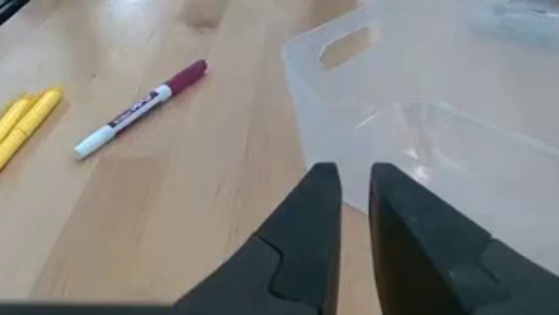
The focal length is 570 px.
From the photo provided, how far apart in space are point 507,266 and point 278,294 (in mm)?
28

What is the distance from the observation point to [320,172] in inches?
3.97

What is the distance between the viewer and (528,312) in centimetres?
5.7

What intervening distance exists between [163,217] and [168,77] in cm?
17.8

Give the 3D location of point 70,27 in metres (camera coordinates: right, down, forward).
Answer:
(-0.217, -0.136, 0.585)

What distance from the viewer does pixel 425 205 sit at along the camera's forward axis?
0.280 ft

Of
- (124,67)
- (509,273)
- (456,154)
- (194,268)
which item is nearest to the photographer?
(509,273)

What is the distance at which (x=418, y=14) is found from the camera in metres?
0.355

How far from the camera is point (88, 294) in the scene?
0.936 feet

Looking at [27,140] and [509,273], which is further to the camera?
[27,140]

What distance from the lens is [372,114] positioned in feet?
1.255

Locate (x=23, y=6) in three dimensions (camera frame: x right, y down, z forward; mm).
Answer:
(-299, -177, 657)

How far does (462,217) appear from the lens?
0.268ft

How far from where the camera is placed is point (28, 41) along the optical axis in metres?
0.566

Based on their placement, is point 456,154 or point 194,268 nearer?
point 194,268

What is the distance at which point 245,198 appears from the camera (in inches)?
13.28

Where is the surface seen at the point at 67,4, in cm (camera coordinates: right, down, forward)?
(-24.6, -17.8, 65.0)

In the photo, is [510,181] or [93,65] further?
[93,65]

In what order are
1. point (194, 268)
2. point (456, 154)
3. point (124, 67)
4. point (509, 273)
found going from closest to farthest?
point (509, 273) < point (194, 268) < point (456, 154) < point (124, 67)

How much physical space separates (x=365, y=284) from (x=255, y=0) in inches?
16.08

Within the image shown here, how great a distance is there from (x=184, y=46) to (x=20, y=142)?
0.186m

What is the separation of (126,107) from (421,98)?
0.725 ft

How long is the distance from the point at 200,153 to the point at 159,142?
0.033 m
